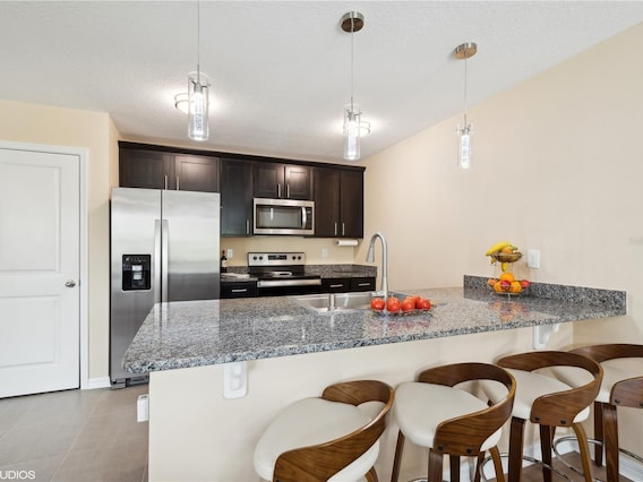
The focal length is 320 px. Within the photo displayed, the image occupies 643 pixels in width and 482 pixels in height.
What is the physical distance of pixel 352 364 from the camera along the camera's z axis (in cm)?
140

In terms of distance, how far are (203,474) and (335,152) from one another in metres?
3.47

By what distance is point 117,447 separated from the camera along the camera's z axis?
1.90 m

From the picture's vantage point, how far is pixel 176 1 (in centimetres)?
149

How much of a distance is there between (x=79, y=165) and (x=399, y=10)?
2.72m

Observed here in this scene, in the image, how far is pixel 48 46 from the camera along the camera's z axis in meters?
1.78

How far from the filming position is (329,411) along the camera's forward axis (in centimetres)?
117

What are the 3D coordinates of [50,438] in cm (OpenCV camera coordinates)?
(-173, 126, 197)

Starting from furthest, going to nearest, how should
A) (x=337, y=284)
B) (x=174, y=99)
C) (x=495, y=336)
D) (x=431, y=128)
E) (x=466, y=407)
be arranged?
(x=337, y=284)
(x=431, y=128)
(x=174, y=99)
(x=495, y=336)
(x=466, y=407)

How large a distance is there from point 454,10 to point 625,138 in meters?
1.13

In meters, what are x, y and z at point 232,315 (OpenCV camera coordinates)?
(-0.42, 0.34, 1.47)

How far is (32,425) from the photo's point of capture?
210 cm

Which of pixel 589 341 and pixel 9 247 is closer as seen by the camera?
pixel 589 341

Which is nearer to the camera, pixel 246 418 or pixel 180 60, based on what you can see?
pixel 246 418

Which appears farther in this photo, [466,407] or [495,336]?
[495,336]

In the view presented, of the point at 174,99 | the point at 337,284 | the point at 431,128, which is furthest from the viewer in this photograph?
the point at 337,284

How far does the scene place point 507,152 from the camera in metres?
2.39

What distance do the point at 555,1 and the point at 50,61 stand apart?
2.81 meters

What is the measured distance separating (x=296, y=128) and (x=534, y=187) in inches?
81.0

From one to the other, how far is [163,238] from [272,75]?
5.40 ft

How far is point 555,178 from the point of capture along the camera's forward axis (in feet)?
6.87

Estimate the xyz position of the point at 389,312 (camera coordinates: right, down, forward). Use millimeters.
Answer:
(314, 335, 1516)

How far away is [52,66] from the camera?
1.98 metres
